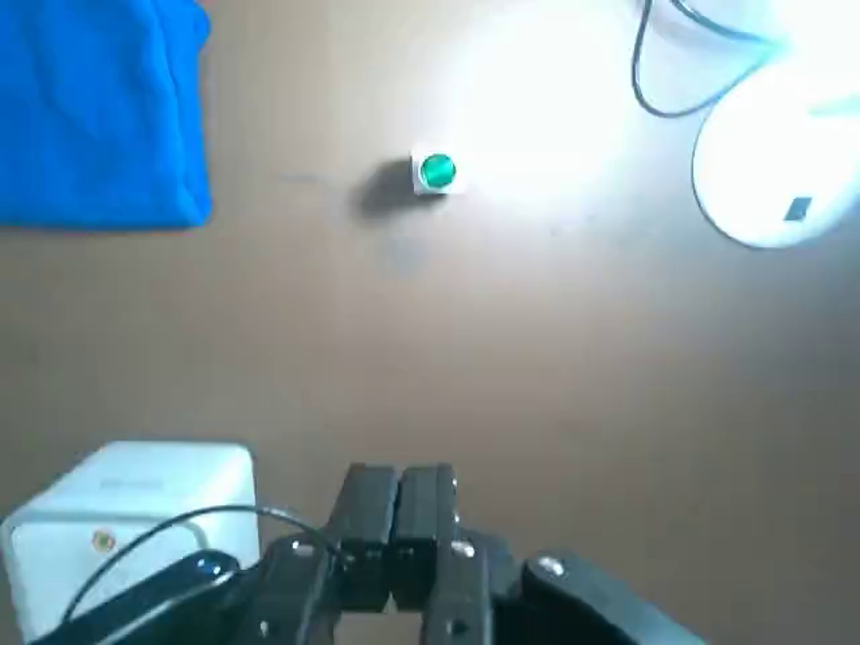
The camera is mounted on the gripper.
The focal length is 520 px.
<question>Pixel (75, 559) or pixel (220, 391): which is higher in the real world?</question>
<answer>Pixel (75, 559).</answer>
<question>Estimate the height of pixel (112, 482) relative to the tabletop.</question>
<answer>About 7.6cm.</answer>
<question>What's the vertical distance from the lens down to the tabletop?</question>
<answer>About 42.9cm.</answer>
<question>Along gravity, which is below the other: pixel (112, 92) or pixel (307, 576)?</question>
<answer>Pixel (112, 92).</answer>
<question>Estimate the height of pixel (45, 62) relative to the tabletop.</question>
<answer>About 2.6cm.</answer>
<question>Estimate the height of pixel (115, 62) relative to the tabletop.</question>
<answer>About 2.9cm.</answer>
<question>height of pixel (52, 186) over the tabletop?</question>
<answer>About 2.7cm.</answer>
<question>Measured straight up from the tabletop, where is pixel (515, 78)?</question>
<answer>About 0.0cm.</answer>
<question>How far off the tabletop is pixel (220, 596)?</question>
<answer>About 35.7cm.</answer>
